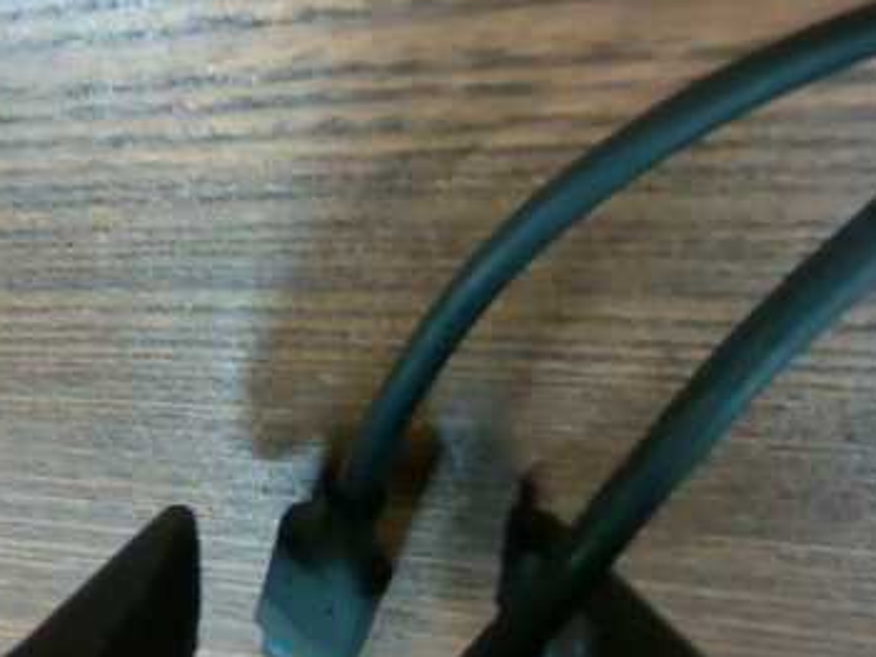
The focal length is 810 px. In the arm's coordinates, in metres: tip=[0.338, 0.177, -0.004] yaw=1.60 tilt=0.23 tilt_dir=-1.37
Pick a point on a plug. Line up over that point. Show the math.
Plug: pixel (330, 570)
Where the gripper would land: (364, 538)
Gap right in the image ~ -0.004 m
Gap up in the image ~ -0.004 m
Image right, in the arm's axes = (cos(yaw), sin(yaw)) = (cos(1.60), sin(1.60)) = (-0.029, 1.000)
Image up, in the arm's axes = (-sin(yaw), cos(yaw)) = (-1.000, -0.029)
Move = gap right * image right + gap up * image up = -0.004 * (-0.029, 1.000) + (-0.004) * (-1.000, -0.029) = (0.004, -0.004) m
Goal = tip + move = (0.338, 0.177) + (0.004, -0.004) = (0.342, 0.173) m
Length of the move = sqrt(0.004**2 + (-0.004)**2) = 0.006 m
Lined up before moving (within 0.02 m)? 0.006 < 0.02, so yes
